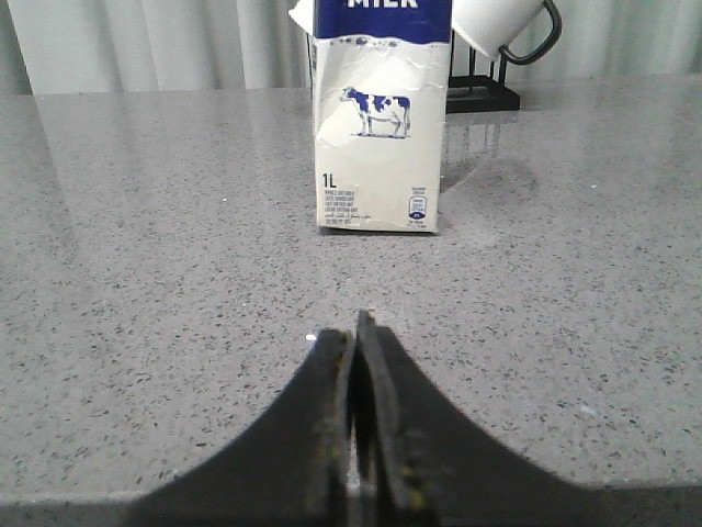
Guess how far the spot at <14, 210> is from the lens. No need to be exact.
Its depth is about 0.38 meters.

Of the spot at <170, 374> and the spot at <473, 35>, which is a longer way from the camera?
The spot at <473, 35> is more distant.

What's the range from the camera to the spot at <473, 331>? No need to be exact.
About 0.24 meters.

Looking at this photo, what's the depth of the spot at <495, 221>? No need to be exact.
0.34 meters, roughly.

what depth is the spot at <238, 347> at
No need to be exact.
Estimated at 0.24 meters.

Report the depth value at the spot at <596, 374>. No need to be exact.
Close to 0.21 meters.

